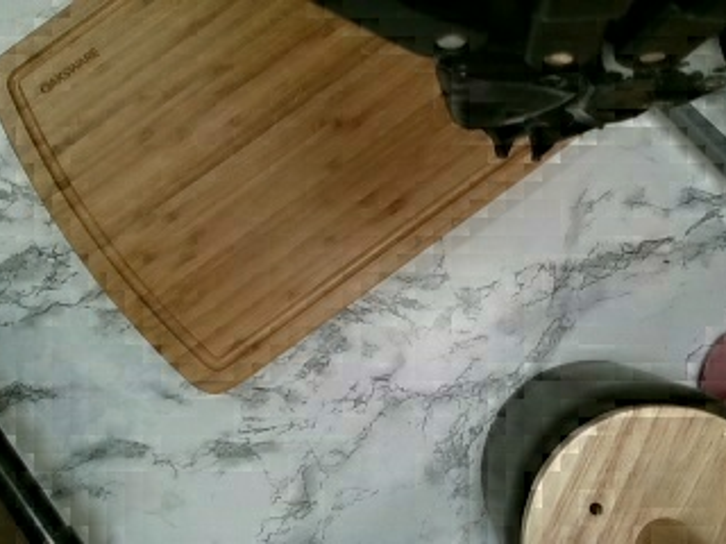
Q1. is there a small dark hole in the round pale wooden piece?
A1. yes, there is

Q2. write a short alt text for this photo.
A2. a wooden board and a dark round container with a wooden top sit on a white marble-patterned surface, with a black gripper above.

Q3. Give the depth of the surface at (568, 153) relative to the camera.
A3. Approx. 51.0 cm.

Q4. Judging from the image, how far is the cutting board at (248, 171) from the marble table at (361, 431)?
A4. Approx. 20.6 cm.

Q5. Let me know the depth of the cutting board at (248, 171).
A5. Approx. 50.7 cm.

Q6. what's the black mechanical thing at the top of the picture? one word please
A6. gripper

